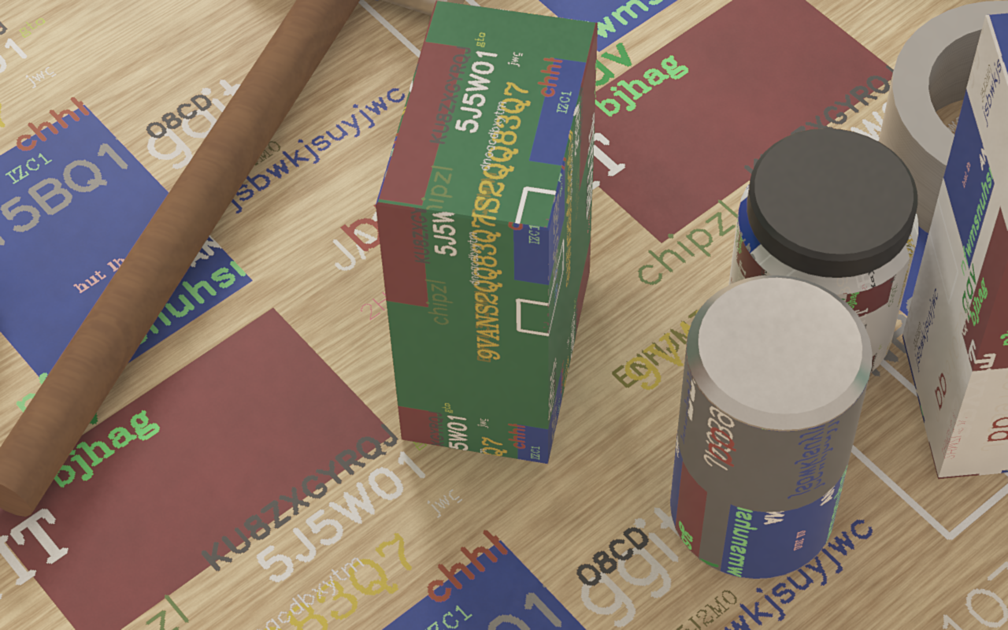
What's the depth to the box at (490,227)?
28.2 inches

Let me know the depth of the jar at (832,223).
31.2 inches

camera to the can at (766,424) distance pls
28.2 inches

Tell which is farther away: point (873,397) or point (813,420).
point (873,397)

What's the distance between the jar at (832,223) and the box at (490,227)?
5.9 inches

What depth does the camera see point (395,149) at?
28.8 inches

